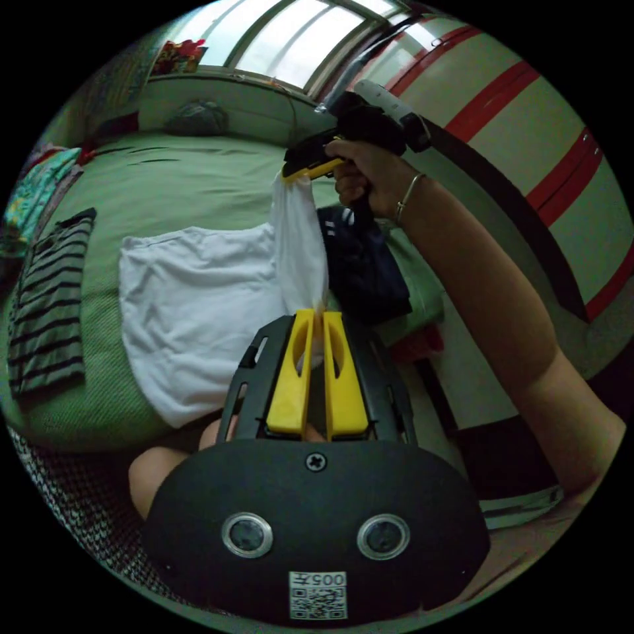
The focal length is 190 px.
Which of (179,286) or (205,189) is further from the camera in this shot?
(205,189)

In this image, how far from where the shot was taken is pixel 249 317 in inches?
14.10

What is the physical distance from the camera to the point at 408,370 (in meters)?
1.416

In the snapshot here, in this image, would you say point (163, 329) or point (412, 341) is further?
point (412, 341)

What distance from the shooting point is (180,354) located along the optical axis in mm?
268

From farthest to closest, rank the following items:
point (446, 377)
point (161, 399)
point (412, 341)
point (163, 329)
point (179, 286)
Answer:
point (446, 377) > point (412, 341) > point (179, 286) > point (163, 329) > point (161, 399)

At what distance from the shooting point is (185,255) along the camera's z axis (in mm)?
328

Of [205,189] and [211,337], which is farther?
[205,189]

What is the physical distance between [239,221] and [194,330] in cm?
35.6

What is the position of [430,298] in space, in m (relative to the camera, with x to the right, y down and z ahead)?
(0.581, -0.129, 0.872)

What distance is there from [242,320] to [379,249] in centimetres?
40.3

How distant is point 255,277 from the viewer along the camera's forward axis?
0.412 m

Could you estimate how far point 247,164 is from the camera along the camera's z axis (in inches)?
26.56

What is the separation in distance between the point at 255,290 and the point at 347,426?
0.386 m

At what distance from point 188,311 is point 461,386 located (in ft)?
5.672

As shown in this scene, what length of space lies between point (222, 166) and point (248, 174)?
13.1cm

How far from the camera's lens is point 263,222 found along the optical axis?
0.512m

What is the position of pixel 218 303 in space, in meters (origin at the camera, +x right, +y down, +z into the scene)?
(-0.205, -0.039, 0.343)

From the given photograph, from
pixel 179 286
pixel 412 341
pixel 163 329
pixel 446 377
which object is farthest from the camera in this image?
pixel 446 377

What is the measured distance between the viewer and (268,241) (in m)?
0.454

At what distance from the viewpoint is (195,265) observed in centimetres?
33.5

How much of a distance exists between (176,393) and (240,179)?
2.523 feet

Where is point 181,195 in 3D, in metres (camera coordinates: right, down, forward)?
(-0.429, -0.396, 0.398)
